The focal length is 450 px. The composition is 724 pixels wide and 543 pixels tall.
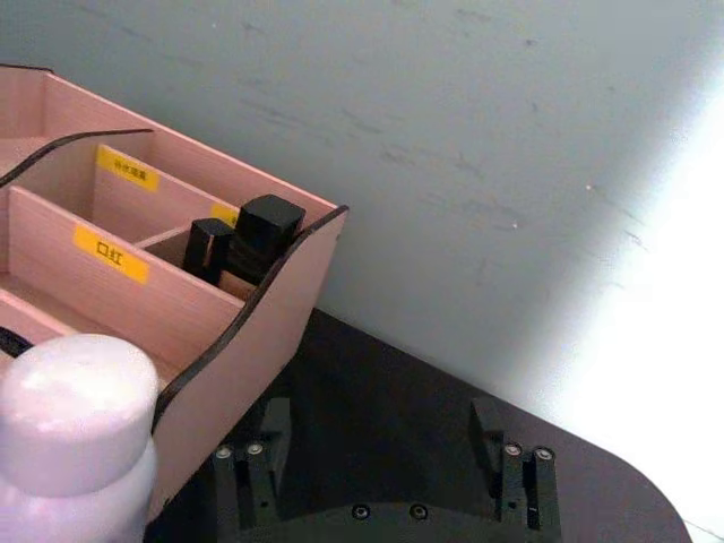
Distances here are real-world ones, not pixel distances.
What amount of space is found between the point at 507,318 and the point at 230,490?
0.339m

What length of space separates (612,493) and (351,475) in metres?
0.228

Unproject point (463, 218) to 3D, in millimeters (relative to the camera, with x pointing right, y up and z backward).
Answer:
(92, 47, -393)

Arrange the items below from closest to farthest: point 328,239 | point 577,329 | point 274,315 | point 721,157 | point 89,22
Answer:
point 274,315
point 328,239
point 721,157
point 577,329
point 89,22

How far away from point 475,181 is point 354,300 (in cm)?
16.6

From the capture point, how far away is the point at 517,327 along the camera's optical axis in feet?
1.357

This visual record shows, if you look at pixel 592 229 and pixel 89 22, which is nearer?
pixel 592 229

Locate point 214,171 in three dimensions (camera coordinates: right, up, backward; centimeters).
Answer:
(-10.9, 7.6, -33.6)

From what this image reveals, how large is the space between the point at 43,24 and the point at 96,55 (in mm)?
65

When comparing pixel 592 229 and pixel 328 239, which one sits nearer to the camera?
pixel 328 239

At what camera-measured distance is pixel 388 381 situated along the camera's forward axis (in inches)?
15.21

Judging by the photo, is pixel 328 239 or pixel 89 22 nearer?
pixel 328 239

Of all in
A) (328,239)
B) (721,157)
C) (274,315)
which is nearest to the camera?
(274,315)

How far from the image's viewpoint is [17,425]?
10.0 cm

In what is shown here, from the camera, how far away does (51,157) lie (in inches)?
10.61

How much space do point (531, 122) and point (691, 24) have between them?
11.5 cm

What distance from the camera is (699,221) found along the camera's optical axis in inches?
13.47

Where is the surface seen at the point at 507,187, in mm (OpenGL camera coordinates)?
(125, 71, -373)

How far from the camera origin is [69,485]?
108 millimetres

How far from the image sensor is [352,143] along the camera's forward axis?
39.7cm

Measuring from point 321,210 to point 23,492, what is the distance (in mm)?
239

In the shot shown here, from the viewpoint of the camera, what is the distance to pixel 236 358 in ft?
0.765

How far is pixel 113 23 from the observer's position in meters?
0.422
